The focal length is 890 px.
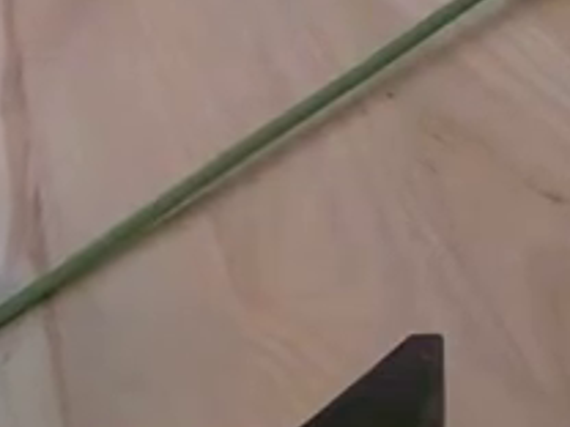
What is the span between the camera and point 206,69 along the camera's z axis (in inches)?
10.76

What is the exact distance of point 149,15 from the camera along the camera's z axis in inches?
12.38

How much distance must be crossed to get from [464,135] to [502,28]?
1.35 inches

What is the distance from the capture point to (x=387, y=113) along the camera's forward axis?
21.6 centimetres

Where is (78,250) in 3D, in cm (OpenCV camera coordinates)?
(-5.3, 1.0, 25.2)

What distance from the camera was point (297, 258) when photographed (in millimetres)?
204

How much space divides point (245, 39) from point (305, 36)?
0.078 feet

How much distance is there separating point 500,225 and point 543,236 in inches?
0.43

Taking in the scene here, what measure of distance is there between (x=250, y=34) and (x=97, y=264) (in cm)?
8.3

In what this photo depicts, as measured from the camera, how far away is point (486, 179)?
0.611 feet

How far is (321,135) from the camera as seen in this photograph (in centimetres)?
22.6

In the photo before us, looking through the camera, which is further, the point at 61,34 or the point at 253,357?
the point at 61,34

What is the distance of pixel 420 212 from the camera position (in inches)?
7.52

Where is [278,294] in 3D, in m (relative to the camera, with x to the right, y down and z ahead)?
(-0.001, 0.018, 0.200)

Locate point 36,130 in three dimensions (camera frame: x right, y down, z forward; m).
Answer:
(-0.077, -0.027, 0.305)

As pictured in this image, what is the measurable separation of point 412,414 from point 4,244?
0.699 feet

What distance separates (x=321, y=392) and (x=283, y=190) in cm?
6.0

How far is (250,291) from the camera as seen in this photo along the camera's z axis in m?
0.20

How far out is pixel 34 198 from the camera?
0.919ft
